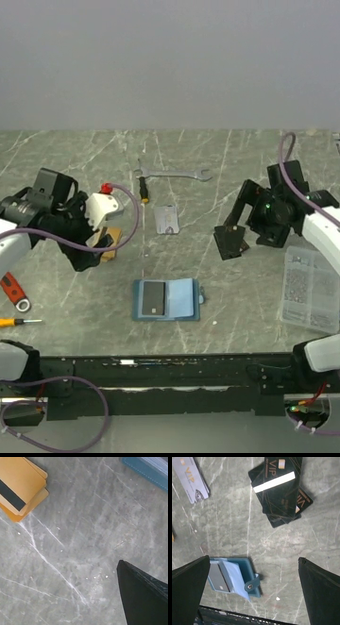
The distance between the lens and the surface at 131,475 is 0.267 m.
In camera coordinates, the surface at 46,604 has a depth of 0.311 m.
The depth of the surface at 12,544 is 0.284 m.
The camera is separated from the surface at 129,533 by 0.287 m.
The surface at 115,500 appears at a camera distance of 0.274 m.
